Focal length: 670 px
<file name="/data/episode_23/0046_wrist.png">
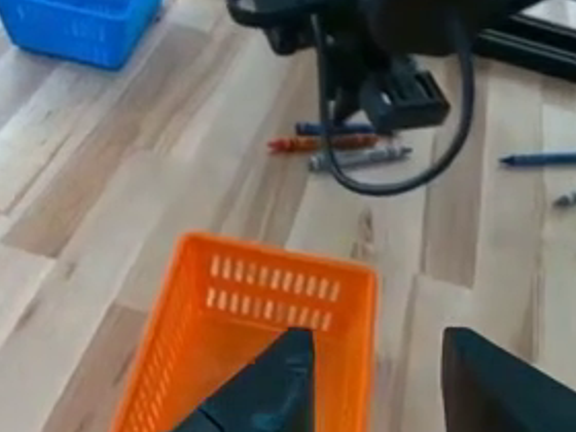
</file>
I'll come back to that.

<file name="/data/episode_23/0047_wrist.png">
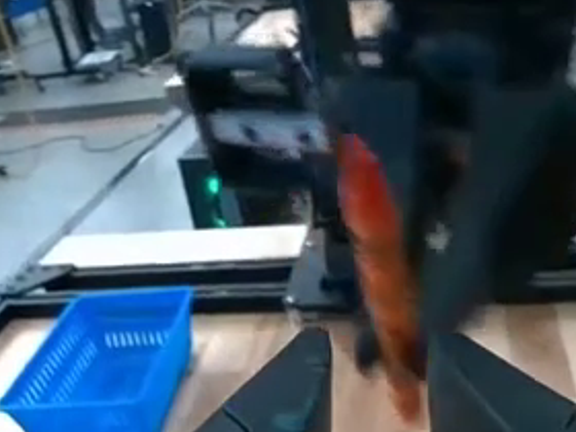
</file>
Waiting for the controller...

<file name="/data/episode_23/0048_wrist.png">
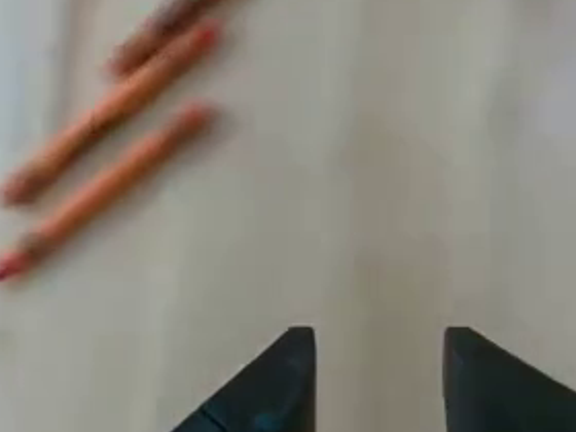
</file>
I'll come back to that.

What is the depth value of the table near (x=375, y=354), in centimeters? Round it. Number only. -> 19
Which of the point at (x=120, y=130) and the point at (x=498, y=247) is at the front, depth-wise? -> point at (x=498, y=247)
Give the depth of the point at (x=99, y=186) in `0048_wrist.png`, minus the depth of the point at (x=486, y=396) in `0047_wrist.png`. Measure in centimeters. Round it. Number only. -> 13
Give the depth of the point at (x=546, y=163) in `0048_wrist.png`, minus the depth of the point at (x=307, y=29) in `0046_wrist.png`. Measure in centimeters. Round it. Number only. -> -24
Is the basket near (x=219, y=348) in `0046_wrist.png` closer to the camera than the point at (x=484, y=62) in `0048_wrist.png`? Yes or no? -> No
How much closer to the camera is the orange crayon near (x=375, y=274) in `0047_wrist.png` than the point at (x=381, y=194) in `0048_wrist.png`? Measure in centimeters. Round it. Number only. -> 6
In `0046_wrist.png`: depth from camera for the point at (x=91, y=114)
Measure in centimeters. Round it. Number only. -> 52
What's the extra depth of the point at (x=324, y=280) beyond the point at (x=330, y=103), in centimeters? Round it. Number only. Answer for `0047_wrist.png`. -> 43
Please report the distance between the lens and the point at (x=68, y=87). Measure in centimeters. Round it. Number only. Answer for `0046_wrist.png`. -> 54
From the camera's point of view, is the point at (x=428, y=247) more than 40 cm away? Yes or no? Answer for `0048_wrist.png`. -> No
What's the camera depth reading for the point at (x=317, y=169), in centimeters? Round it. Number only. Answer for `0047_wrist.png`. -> 24
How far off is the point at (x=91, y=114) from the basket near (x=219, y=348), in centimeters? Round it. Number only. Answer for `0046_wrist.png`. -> 23
